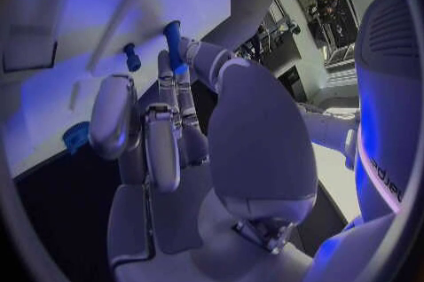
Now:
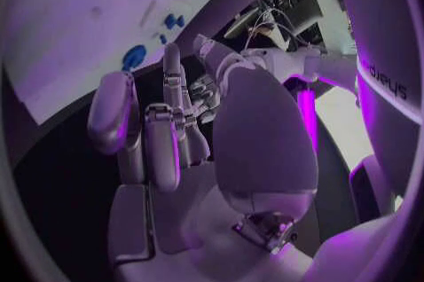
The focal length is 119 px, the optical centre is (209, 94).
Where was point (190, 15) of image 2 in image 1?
[148, 81]
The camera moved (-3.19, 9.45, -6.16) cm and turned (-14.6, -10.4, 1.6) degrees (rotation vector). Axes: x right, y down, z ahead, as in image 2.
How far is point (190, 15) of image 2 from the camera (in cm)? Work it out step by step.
Same point in image 1: (148, 81)
Lens distortion: too large to triangulate
Depth by eye ≈ 29.4 cm
